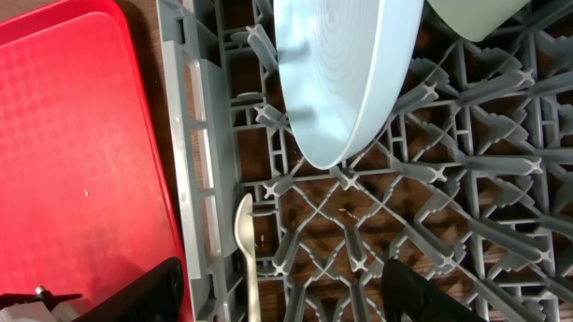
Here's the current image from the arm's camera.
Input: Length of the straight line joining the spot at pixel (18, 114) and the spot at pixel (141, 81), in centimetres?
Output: 16.2 cm.
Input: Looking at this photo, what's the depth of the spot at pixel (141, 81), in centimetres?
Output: 29.8 cm.
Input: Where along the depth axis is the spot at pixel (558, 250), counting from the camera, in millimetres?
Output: 254 mm.
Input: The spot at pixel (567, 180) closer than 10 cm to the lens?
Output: No.
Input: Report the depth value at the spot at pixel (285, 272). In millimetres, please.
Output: 201 mm.
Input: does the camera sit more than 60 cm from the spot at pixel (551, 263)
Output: No.
